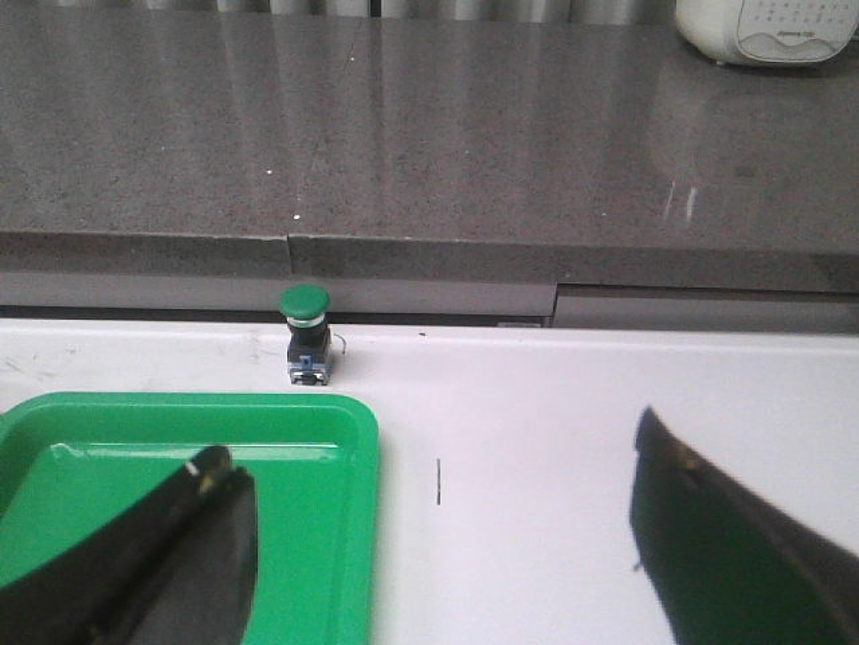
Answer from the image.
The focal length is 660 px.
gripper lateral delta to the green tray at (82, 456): Left 24.6 centimetres
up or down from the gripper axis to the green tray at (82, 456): Down
